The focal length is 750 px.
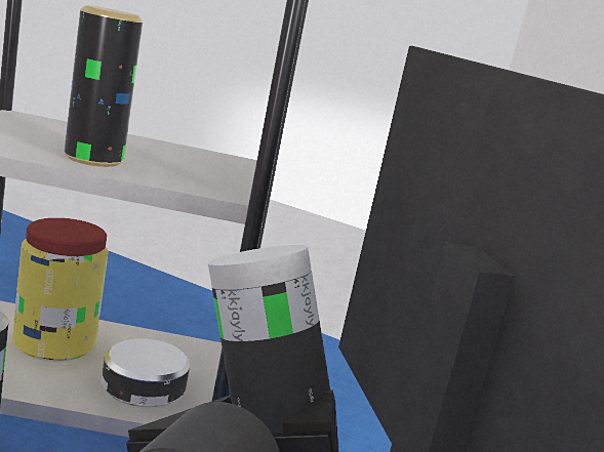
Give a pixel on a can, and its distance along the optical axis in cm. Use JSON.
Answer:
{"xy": [145, 372], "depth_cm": 72.0}

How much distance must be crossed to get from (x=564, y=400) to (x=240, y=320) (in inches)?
7.42

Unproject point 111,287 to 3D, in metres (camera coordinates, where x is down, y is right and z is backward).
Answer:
(0.085, -0.262, -1.028)

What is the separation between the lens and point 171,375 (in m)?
0.728

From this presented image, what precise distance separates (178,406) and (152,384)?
4.1 centimetres

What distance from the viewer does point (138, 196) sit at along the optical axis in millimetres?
639

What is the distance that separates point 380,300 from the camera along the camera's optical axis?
68.5 centimetres

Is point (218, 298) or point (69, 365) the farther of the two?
point (69, 365)

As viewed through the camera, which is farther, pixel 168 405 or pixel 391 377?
pixel 168 405

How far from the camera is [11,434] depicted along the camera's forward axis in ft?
2.208

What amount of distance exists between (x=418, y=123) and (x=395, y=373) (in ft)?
0.713

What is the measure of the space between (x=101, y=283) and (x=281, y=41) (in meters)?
0.339

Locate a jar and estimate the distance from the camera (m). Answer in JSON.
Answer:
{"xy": [59, 288], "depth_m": 0.747}

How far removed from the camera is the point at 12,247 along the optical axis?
109.5cm

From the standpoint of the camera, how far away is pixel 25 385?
721mm

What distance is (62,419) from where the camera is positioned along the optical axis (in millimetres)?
700

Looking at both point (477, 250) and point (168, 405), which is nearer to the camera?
point (477, 250)

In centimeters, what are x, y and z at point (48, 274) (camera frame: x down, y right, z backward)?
(4.8, -25.1, -74.2)

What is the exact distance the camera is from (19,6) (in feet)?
2.591
